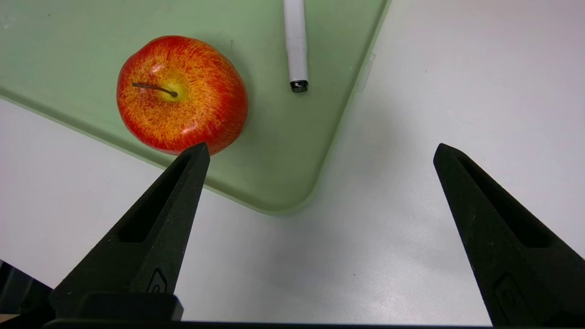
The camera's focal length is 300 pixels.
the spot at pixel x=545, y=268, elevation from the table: 15.0 cm
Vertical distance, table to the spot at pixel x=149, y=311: 17.6 cm
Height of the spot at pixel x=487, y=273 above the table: 13.3 cm
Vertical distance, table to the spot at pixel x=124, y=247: 16.3 cm
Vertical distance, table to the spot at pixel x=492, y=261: 13.5 cm
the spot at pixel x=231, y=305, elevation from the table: 0.0 cm
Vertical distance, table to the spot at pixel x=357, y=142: 0.0 cm
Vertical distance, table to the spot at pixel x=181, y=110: 6.9 cm
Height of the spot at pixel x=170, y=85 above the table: 6.4 cm
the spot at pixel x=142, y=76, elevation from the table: 7.2 cm
